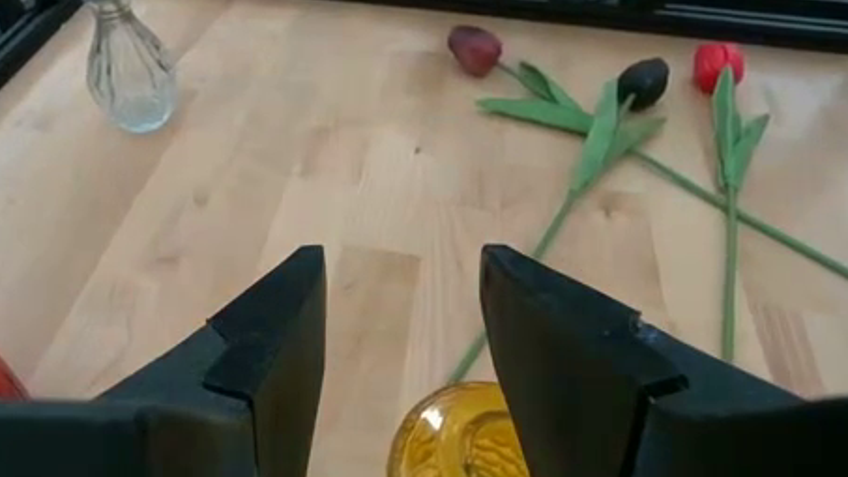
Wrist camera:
**Question:** Which direction should the black tulip at x=644, y=77 be nudged, right or left, to bring it sideways toward the yellow vase in the picture?
**Answer:** Left

**Question:** With scissors working down from the picture's top, which of the red tulip at x=719, y=57 or the yellow vase do they reach first?
**Answer:** The red tulip

**Question:** If this photo were rotated 180 degrees, which side of the red tulip at x=719, y=57 would the yellow vase be on: right or left?
**Answer:** Right

**Question:** In photo terms, if a rope tied to the black tulip at x=644, y=77 is pulled rightwards, does the black tulip at x=644, y=77 move toward the centre or away from the centre?
**Answer:** Away from the centre

**Question:** Cutting away the image from the top down, is the yellow vase gone before the red tulip at x=719, y=57?
**Answer:** No

**Question:** Taking x as the pixel column, increasing rightward, which object would argmax over x return: the leaf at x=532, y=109 or the red tulip at x=719, y=57?
**Answer:** The red tulip

